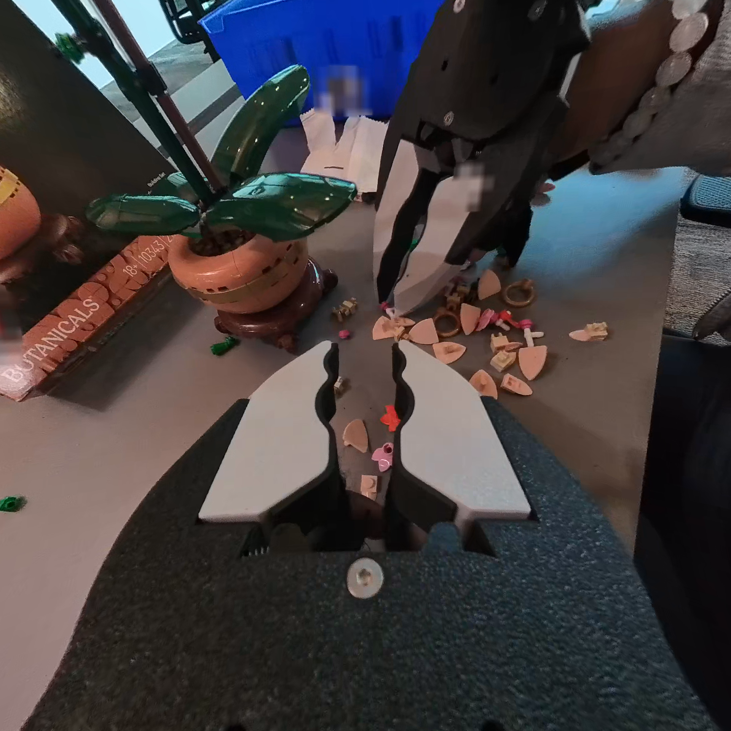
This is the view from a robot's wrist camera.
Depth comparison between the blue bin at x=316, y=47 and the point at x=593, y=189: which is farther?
the blue bin at x=316, y=47

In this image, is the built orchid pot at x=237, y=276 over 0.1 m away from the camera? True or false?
true

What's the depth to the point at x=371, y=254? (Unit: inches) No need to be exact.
approx. 10 in

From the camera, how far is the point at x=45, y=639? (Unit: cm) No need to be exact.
approx. 15 cm

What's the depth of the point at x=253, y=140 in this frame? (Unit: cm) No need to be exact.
approx. 16 cm

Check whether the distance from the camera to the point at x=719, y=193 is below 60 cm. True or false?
true

